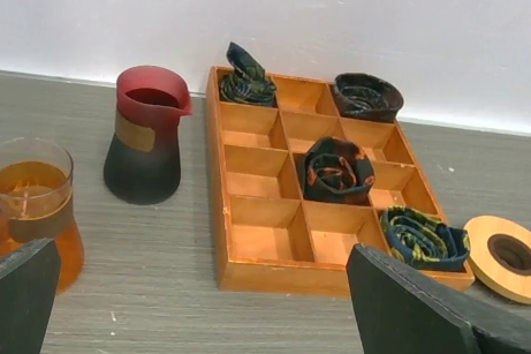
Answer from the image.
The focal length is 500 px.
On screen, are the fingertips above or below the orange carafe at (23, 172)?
below
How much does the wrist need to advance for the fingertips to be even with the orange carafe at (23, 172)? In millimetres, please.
209 millimetres
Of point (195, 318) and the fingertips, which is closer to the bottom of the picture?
point (195, 318)
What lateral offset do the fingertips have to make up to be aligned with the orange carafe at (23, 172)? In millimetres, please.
left 157 millimetres
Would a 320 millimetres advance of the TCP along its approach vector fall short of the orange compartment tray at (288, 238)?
no
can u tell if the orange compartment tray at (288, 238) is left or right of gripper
right
